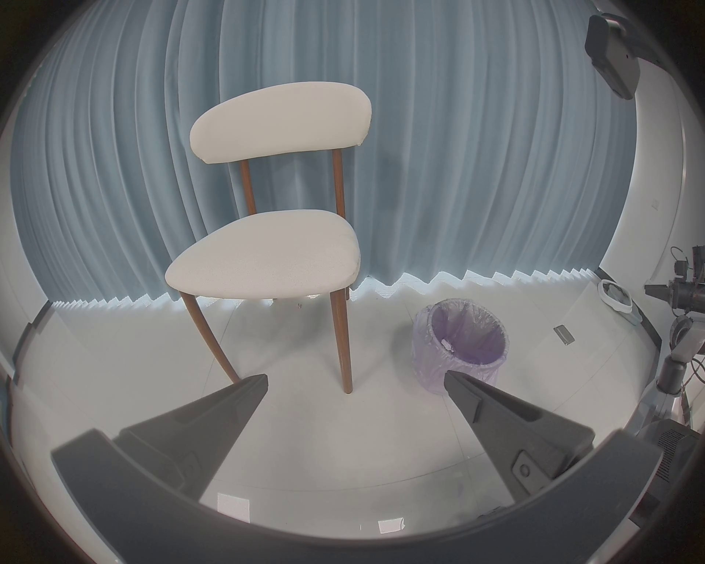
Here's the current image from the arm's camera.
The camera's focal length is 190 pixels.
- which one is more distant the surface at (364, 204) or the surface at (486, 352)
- the surface at (364, 204)
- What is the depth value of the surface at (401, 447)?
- 43.3 cm
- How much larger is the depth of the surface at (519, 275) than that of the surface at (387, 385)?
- 36.0 cm
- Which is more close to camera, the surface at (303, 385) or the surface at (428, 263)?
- the surface at (303, 385)
